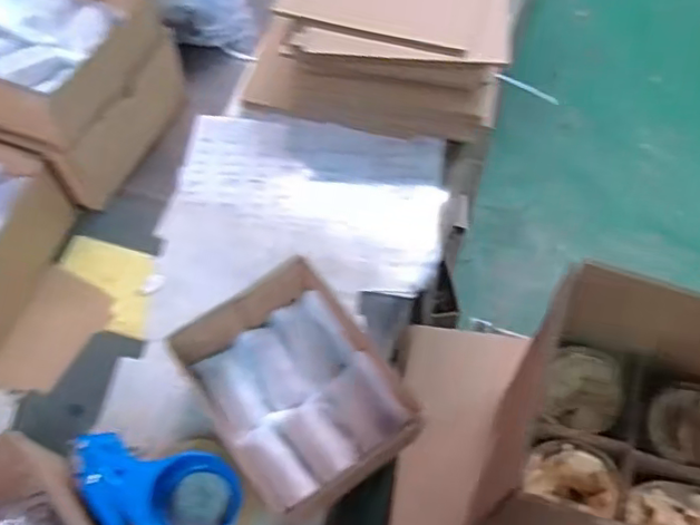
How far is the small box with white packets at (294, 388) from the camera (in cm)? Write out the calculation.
Endpoints: (236, 296), (358, 486)
Actual span ≈ 20.2 cm
Apparent span = √((358 - 236)² + (486 - 296)²) = 226 px
Focal length ≈ 660 px
Distance from the camera = focal length · actual span / apparent span = 660 · 20.2 / 226 = 59.0 cm
